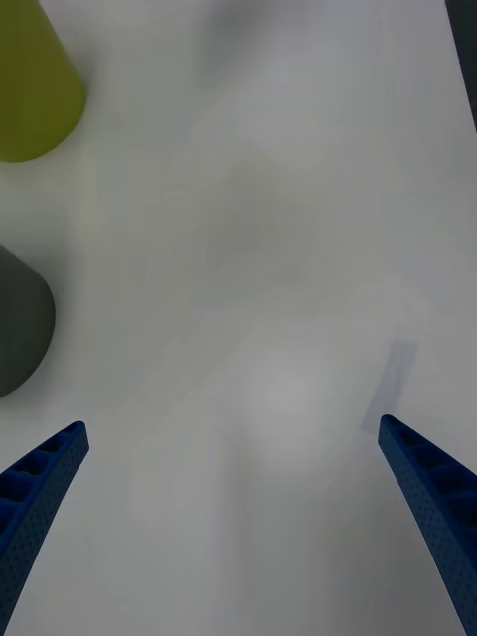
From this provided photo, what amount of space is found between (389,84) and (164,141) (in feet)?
0.847

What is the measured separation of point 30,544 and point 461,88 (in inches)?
20.17

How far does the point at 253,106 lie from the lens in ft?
1.476

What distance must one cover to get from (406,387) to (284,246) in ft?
0.560

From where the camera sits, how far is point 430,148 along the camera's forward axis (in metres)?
0.387

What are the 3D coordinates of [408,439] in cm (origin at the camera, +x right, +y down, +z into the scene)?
(6.2, 4.4, 14.1)

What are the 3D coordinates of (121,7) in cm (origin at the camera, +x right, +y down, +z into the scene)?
(-16.1, -43.8, 54.1)

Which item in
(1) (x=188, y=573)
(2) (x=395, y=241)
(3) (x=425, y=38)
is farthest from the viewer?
(3) (x=425, y=38)

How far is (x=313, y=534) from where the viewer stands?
11.82 inches

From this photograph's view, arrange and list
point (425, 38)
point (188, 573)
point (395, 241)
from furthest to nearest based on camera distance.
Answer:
point (425, 38)
point (395, 241)
point (188, 573)

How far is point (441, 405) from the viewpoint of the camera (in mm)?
312

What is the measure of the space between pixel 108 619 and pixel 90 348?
233 millimetres

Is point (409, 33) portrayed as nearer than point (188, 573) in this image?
No

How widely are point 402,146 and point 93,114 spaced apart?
0.379m

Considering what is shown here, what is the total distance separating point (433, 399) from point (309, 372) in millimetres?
102

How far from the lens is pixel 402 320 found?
340mm

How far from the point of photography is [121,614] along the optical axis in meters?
0.309

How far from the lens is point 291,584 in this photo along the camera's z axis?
291 millimetres

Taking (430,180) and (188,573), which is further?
(430,180)

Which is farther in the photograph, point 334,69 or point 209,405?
point 334,69

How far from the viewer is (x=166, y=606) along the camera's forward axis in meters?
0.304

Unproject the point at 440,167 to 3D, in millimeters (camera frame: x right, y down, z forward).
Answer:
(198, -149, 377)

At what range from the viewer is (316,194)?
39.8cm
